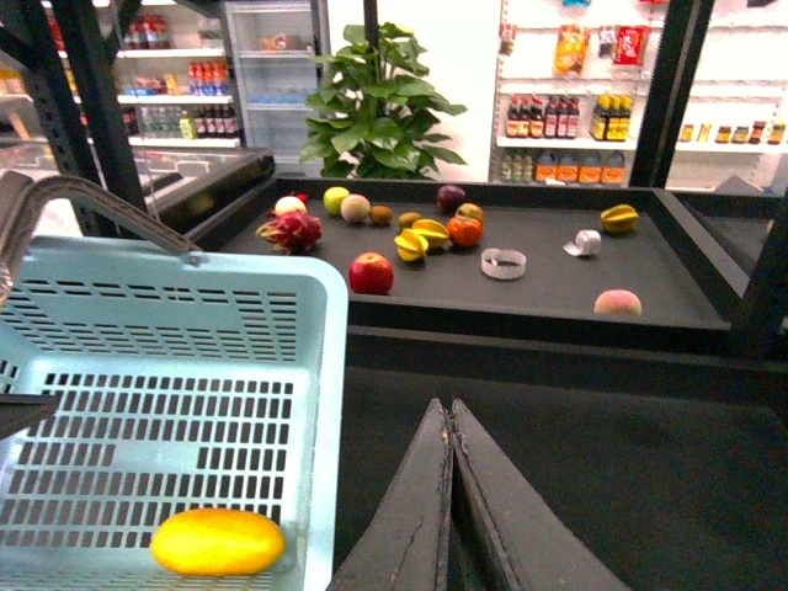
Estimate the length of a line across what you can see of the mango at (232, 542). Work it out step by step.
Actual span ~ 12.2 cm
Opposite edges: (150, 542), (286, 542)
Span in pixels = 286 - 150 = 136 px
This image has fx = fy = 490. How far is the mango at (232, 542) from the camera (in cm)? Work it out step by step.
Depth = focal length * actual span / span in pixels = 490 * 12.2 / 136 = 44.0 cm
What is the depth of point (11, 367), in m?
0.523
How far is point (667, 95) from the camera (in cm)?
155.8
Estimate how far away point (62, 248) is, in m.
0.390
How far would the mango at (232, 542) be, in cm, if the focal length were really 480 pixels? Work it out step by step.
Depth = focal length * actual span / span in pixels = 480 * 12.2 / 136 = 43.1 cm
